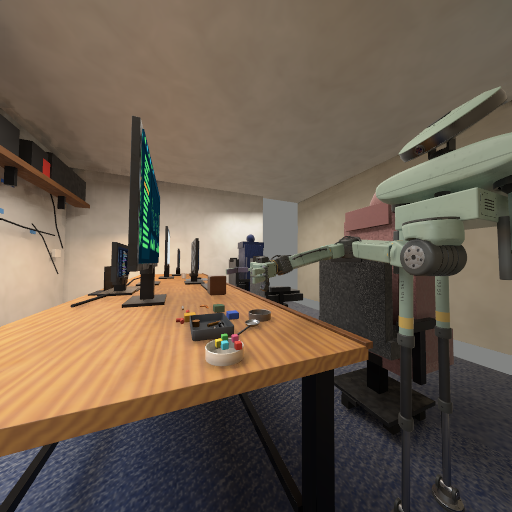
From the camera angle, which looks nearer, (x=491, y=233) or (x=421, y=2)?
(x=421, y=2)

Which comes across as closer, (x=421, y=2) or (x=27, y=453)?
(x=27, y=453)

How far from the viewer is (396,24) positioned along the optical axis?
1.462 metres

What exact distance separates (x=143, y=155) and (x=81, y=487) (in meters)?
1.443

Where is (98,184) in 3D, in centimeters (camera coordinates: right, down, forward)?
(-315.2, -143.1, 389.0)

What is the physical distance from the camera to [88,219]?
150.11 inches

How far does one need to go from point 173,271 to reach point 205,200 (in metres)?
1.833

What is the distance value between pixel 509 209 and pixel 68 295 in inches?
209.65

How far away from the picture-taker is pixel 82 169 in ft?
12.462

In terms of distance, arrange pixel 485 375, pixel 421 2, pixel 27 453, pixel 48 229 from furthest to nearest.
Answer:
pixel 48 229 > pixel 485 375 > pixel 421 2 > pixel 27 453

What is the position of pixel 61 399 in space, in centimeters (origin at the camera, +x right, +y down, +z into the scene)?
(-33.6, 24.8, 33.5)

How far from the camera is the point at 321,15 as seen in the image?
141.2cm

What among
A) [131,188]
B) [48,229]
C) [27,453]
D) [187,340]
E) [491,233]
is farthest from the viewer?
[48,229]

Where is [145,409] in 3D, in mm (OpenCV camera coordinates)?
(-196, 272, 344)

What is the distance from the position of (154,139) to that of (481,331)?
4.948 metres

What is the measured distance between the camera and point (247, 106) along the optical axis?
2241mm

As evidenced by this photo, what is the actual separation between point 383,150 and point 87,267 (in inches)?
223.87

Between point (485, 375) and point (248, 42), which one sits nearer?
point (248, 42)

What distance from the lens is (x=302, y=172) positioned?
12.697 ft

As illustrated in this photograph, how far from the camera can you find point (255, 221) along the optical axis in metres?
5.180

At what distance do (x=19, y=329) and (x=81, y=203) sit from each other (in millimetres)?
3659

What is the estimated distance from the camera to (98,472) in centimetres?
90.6

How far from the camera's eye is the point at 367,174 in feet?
12.218
